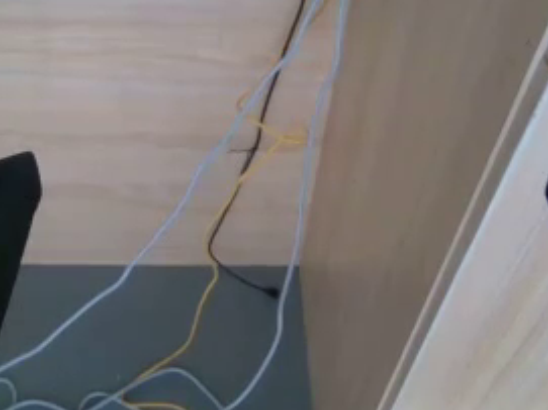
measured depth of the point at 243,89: 972 millimetres
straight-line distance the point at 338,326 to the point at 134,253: 468 millimetres
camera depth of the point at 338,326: 909 millimetres
